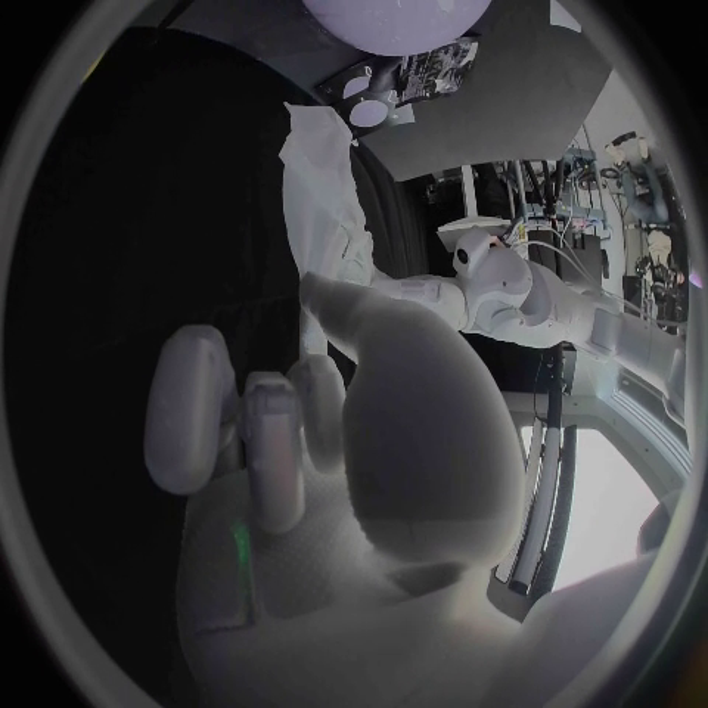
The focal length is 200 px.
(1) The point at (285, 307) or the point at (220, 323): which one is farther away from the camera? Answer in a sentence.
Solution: In this photo, of the point at (285, 307) and the point at (220, 323), the more distant one is the point at (285, 307).
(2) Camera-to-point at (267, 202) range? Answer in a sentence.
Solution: The distance between the lens and the point at (267, 202) is 51.3 centimetres.
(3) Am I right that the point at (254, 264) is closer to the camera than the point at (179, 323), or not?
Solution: No.
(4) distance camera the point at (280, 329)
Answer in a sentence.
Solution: The point at (280, 329) has a depth from the camera of 60.4 centimetres.
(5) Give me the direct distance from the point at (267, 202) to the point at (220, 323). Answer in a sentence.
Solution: The distance from the point at (267, 202) to the point at (220, 323) is 32.5 centimetres.
